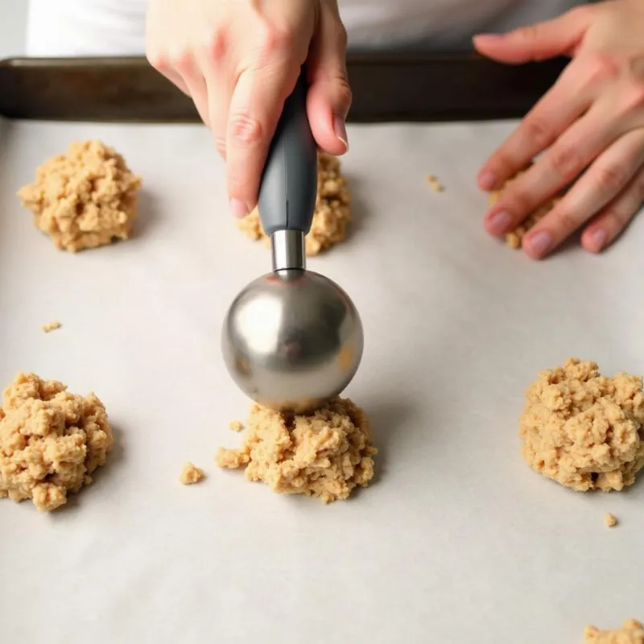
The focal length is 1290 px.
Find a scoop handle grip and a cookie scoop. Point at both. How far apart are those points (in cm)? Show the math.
Scoop handle grip: pixel (291, 170), depth ~ 53.5 cm
Cookie scoop: pixel (291, 299), depth ~ 52.6 cm
Gap across the image ~ 5.4 cm
Depth gap = 53.5 - 52.6 = 0.9 cm
Total distance = sqrt(gap across the image**2 + depth gap**2) = sqrt(5.4**2 + 0.9**2) = 5.5 cm
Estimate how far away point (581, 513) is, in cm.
55.5
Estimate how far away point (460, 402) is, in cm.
59.7
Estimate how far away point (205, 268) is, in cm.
65.4
